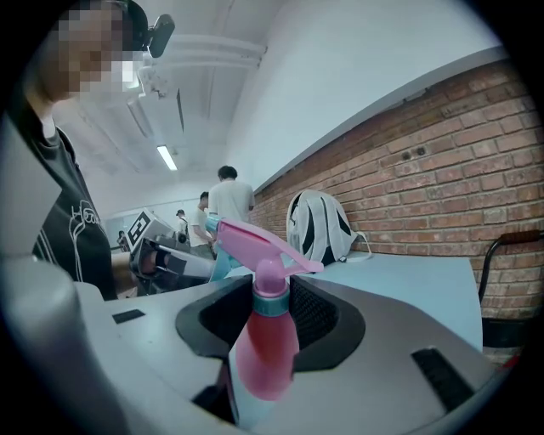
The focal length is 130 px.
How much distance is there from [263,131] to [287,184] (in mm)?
610

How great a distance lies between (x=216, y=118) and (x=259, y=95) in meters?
1.393

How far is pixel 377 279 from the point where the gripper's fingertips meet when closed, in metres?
0.511

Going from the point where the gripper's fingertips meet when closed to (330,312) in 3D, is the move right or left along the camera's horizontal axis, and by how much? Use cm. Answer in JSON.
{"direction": "right", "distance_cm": 3.6}

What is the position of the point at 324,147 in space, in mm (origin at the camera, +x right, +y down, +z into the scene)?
(340, -446, 755)

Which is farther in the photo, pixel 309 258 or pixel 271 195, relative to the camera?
pixel 271 195

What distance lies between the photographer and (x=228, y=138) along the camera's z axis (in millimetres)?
2572

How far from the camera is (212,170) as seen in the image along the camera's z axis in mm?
3893

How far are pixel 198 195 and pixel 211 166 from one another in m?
1.018

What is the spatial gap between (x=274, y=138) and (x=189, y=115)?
6.619ft

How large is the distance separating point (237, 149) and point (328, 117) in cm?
182.4

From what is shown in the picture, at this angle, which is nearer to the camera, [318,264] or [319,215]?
[318,264]

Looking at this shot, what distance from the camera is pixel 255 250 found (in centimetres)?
10.2

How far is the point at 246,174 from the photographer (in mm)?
1809

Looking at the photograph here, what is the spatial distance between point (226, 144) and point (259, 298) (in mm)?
3473

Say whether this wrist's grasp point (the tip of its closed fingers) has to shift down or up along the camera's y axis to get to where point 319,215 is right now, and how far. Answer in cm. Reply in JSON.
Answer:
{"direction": "up", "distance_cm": 5.2}

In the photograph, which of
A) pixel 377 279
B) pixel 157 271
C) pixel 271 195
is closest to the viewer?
pixel 157 271

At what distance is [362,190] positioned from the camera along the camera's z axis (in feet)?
1.959

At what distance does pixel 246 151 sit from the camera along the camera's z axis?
64.52 inches

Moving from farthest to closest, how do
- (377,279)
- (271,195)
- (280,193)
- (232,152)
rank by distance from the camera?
1. (232,152)
2. (271,195)
3. (280,193)
4. (377,279)

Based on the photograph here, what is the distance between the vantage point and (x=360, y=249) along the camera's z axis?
639 mm

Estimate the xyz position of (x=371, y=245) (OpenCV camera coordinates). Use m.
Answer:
(0.533, 0.168, 0.587)

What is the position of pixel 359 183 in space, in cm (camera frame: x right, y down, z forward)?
(47.0, -16.8, 60.4)

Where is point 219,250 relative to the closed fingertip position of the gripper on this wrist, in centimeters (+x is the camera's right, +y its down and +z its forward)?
(-4.1, -2.1, 0.3)

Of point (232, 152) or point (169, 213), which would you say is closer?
point (232, 152)

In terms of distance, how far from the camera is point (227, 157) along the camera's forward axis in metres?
2.878

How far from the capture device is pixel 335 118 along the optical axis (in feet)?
1.668
